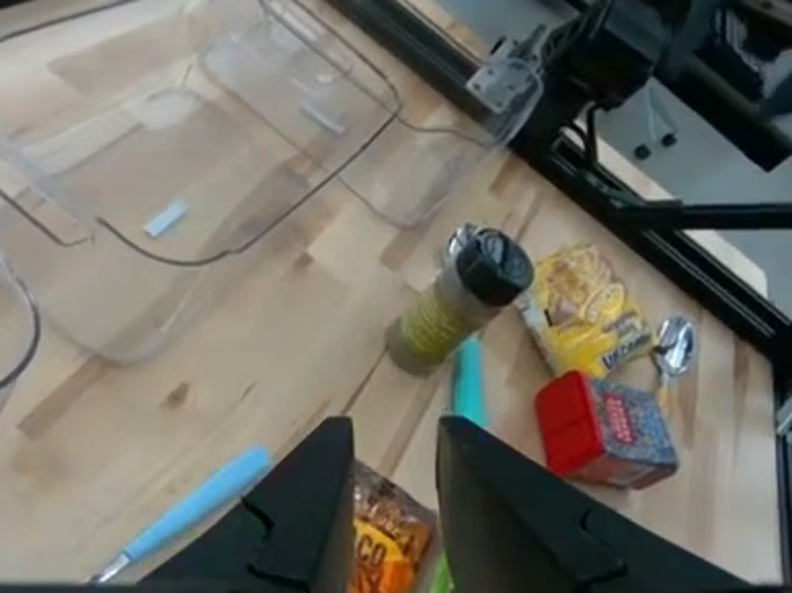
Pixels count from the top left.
Q: the light blue utensil handle near column 189, row 514 or the spice jar near column 485, row 278 closer to fingers
Reply in plain English.
A: The light blue utensil handle is closer.
